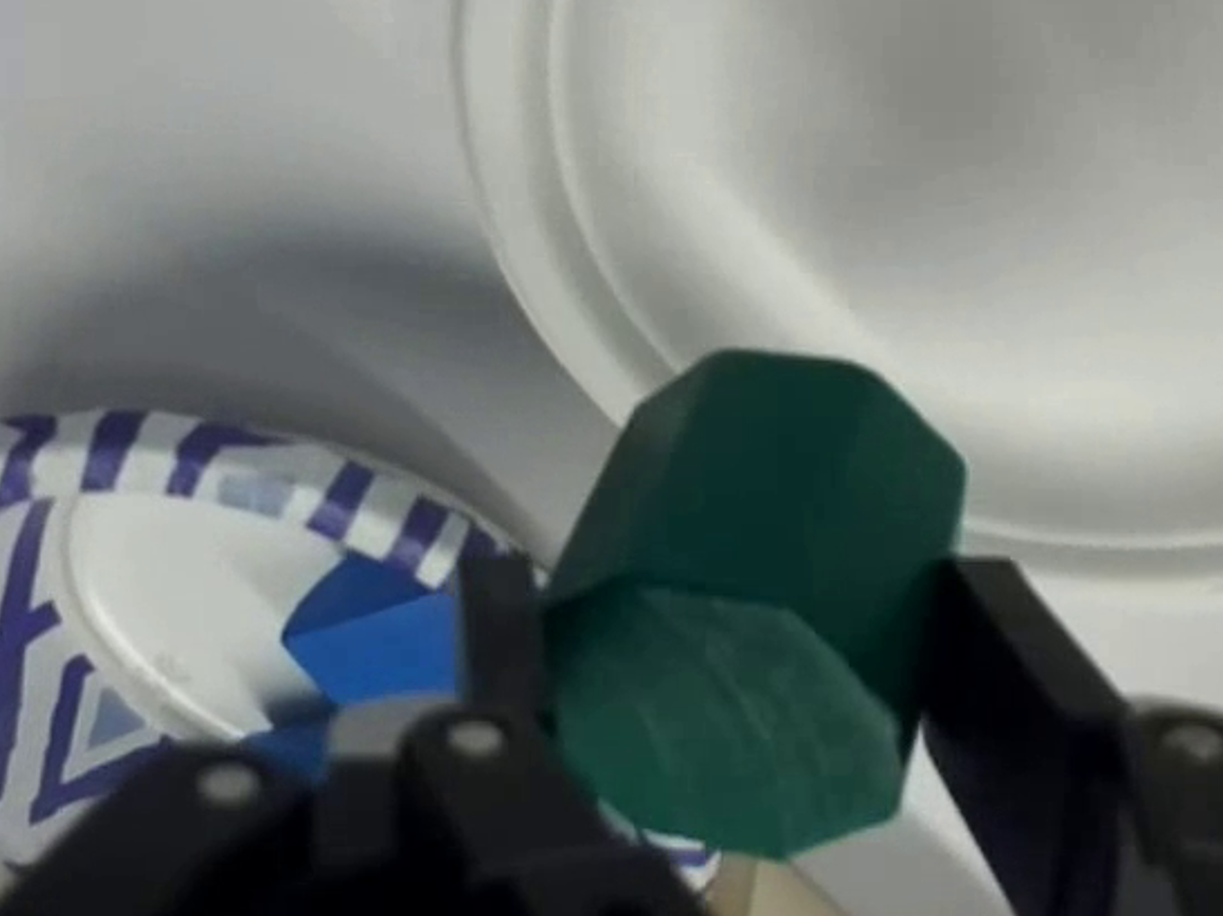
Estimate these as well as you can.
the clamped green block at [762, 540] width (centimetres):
4
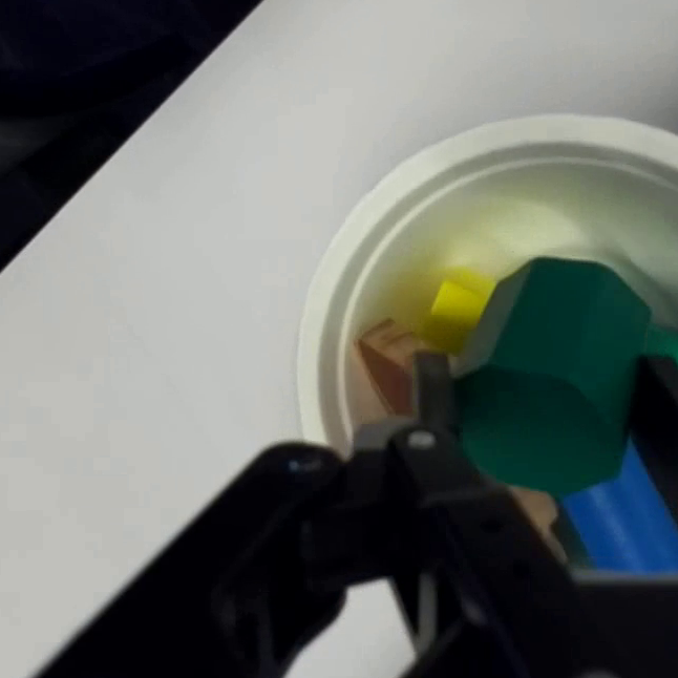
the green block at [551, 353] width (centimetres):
4
